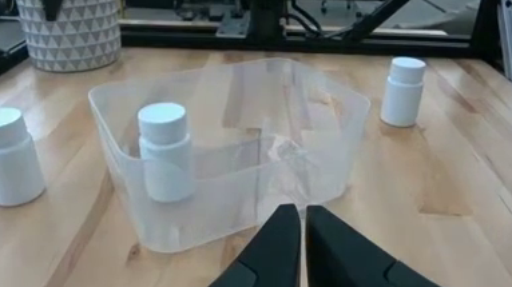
**Sideways distance, fingertips to the bottle @ <11, 172>? Roughly is fine. Don't use digits.**
left by twenty-one centimetres

**The white cap @ <162, 116>: left or right of the hand?**
left

**how far away is the bottle @ <11, 172> from the camera in this shot
Roughly is fine. Don't use digits.**
thirty-four centimetres

**Estimate depth: the white cap @ <162, 116>. Roughly is fine. Don't use digits.**
thirty-two centimetres

